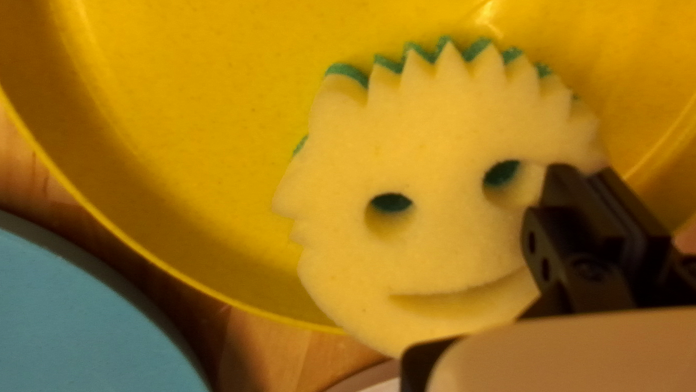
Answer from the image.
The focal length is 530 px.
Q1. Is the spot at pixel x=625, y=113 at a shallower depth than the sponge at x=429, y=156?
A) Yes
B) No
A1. B

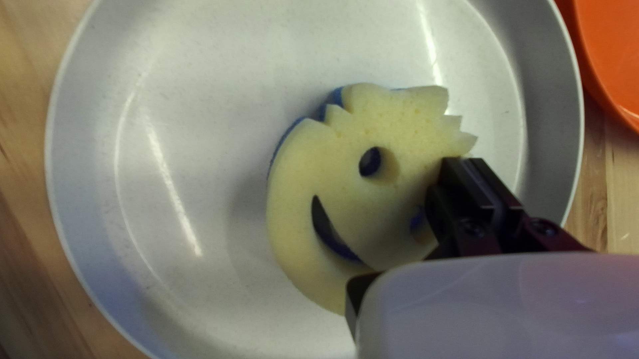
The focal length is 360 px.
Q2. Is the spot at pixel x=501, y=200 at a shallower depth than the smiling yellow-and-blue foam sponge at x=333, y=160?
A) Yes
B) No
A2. A

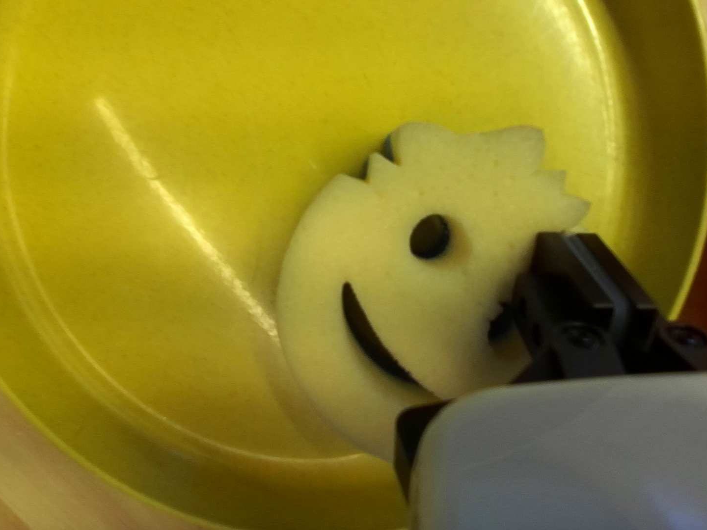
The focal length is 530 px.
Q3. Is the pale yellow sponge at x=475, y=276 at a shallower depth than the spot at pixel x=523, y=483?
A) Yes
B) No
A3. B

